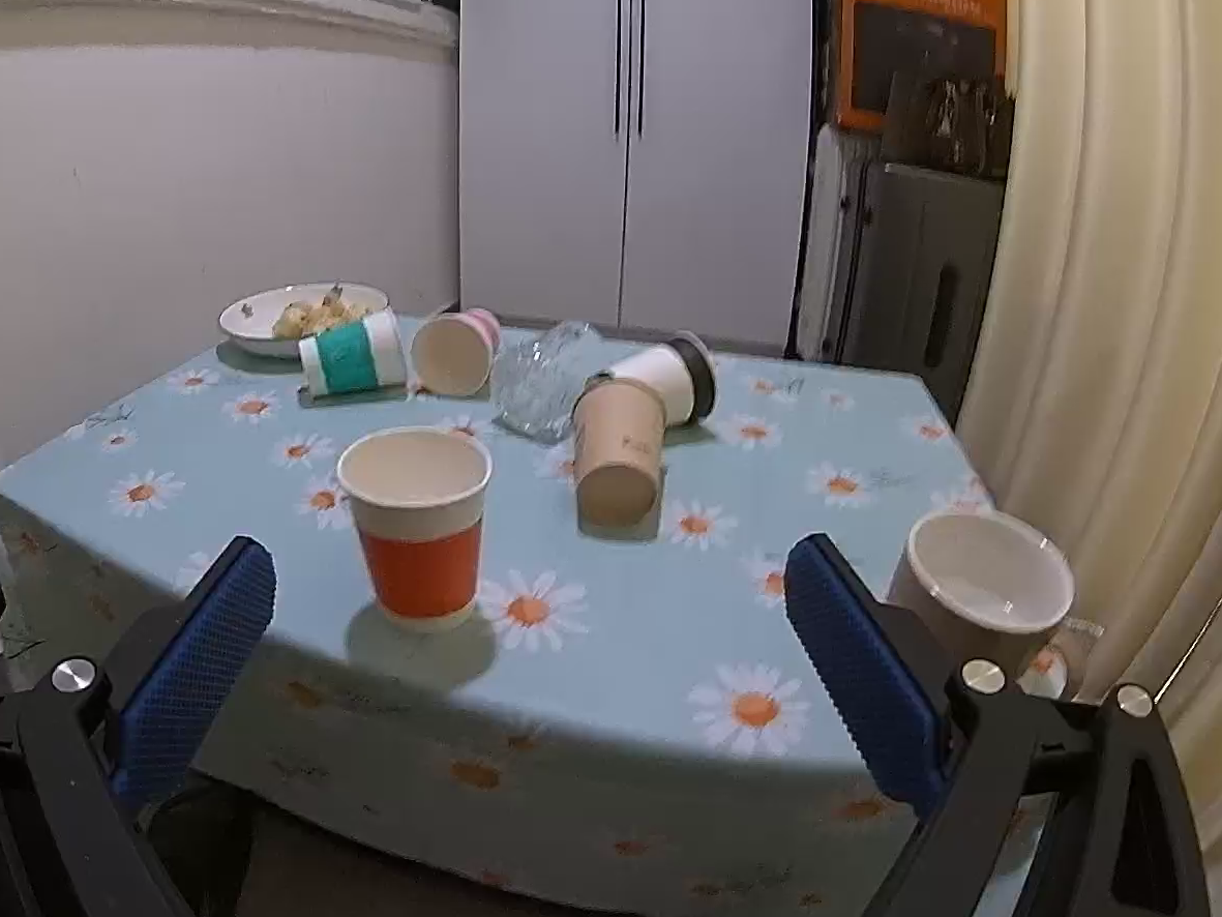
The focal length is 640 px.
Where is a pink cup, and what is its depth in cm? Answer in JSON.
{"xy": [453, 353], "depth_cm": 57.3}
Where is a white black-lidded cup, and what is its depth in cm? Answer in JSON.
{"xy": [668, 379], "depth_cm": 49.2}
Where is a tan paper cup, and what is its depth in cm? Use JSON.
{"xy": [619, 456], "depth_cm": 38.7}
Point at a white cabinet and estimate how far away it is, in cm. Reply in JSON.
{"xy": [627, 25], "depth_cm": 155.6}
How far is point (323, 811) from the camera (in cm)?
37.9
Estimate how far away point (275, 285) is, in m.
1.185
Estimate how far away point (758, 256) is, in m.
1.685
